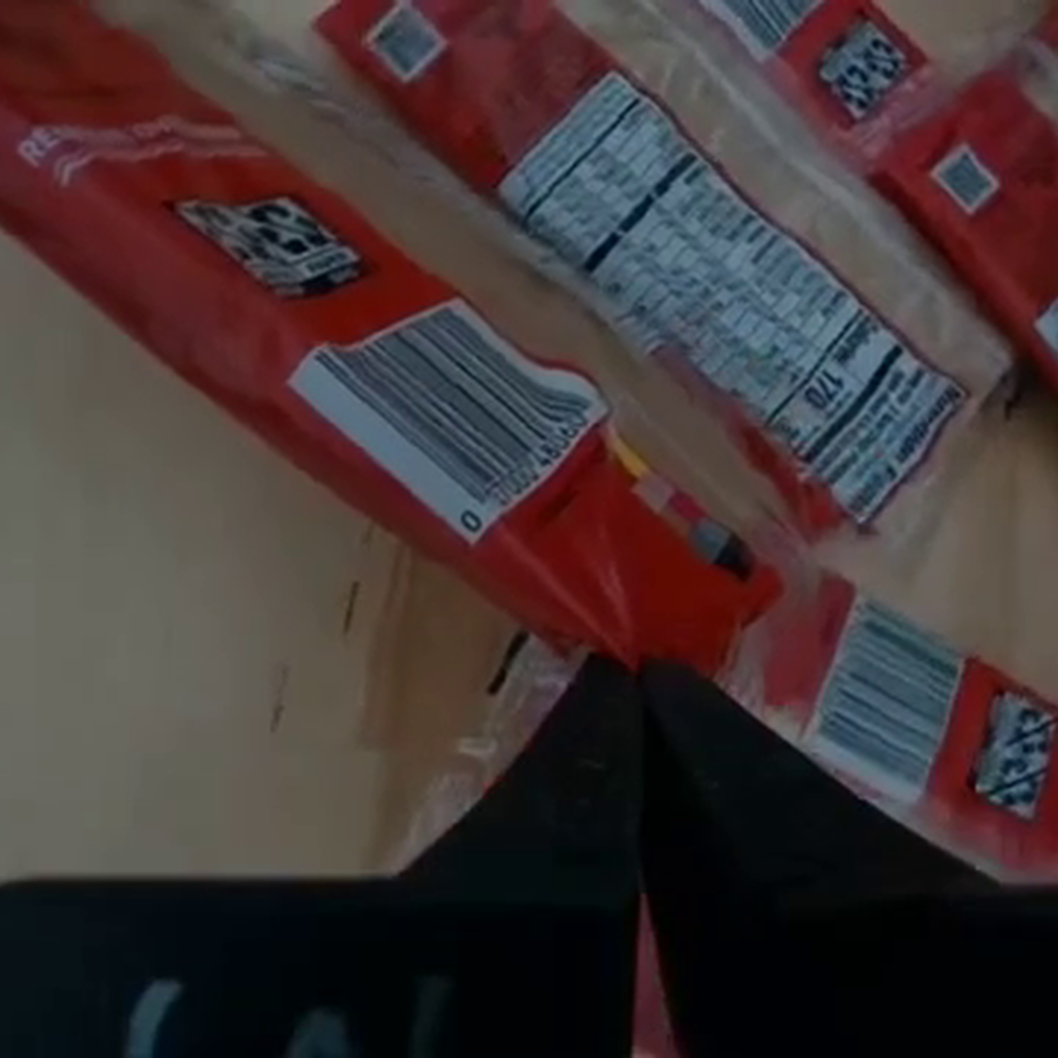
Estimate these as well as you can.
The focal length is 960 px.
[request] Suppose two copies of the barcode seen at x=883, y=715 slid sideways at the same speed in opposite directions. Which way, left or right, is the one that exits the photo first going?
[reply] right
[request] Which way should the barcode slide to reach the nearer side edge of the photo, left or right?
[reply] right
